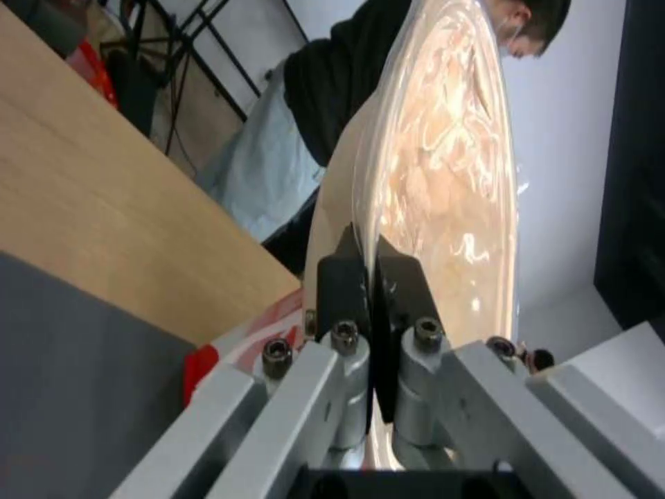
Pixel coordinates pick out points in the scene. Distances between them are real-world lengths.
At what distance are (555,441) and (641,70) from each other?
4239 millimetres

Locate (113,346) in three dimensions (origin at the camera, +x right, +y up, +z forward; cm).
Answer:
(-25.5, -8.4, 39.3)

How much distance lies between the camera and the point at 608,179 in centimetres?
379.7

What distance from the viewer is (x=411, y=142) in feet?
0.59

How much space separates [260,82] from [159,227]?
257.7 cm

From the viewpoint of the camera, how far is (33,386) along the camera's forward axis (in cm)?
31.3

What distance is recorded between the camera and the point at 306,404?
0.244ft

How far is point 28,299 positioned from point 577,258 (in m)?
5.34

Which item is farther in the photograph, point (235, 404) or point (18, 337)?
point (18, 337)

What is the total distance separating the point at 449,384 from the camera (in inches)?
3.38

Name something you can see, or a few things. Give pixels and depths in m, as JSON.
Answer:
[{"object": "bowl", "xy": [443, 172], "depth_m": 0.191}]

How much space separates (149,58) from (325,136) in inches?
60.20

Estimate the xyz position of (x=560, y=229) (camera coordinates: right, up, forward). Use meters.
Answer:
(2.911, 0.205, 4.225)

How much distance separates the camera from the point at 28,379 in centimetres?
31.1

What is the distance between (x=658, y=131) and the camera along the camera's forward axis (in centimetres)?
308.9

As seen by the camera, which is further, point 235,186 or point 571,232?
point 571,232

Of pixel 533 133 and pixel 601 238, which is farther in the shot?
pixel 601 238

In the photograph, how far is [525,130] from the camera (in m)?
3.42
